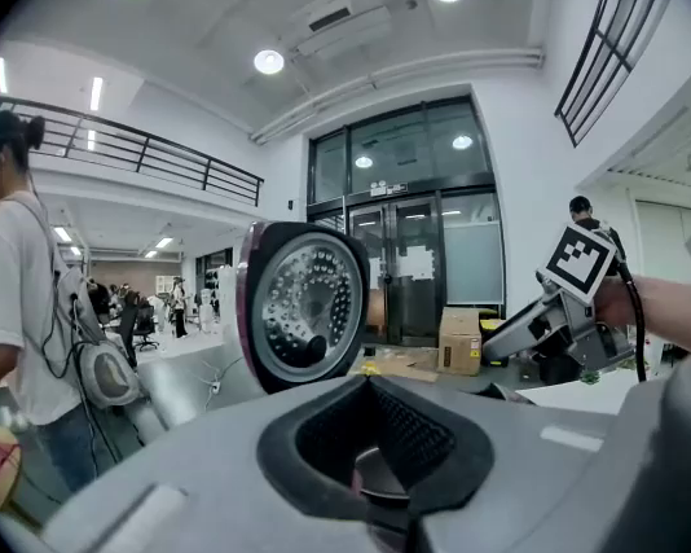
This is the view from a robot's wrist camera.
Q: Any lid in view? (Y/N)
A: Y
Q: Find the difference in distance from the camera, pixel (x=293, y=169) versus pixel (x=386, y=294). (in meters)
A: approximately 0.66 m
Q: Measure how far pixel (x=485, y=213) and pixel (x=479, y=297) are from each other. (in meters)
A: approximately 1.31 m
